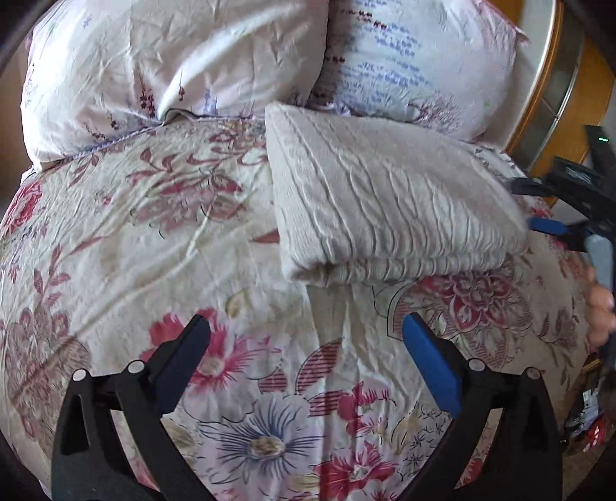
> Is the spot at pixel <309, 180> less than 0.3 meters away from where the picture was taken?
yes
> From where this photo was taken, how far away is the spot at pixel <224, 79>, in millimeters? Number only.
233
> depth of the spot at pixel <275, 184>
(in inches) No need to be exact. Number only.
6
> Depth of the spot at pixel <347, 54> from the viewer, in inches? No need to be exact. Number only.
10
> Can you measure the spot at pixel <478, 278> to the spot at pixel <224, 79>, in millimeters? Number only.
370
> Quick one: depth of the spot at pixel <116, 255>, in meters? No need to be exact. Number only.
0.15
